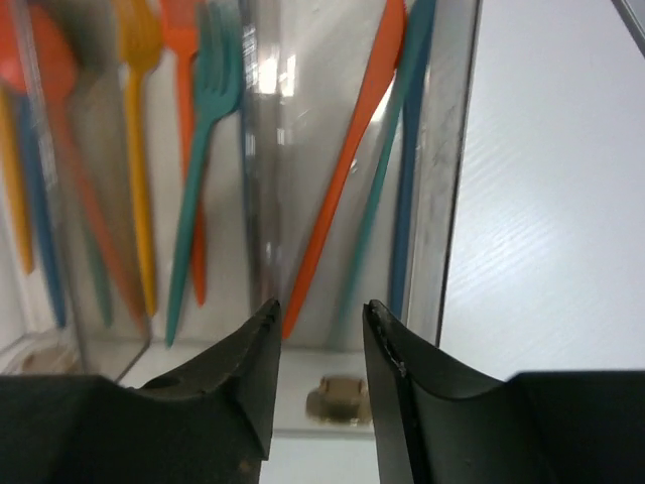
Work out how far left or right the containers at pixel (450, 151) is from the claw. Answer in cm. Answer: Right by 6.6 cm
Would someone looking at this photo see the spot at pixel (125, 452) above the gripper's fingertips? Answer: No
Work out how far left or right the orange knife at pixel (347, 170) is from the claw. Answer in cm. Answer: Right by 1.3 cm
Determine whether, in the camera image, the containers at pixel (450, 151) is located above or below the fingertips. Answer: Above
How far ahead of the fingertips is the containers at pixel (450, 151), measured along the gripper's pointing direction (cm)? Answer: 8.7 cm
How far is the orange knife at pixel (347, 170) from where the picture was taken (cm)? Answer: 20.3 cm
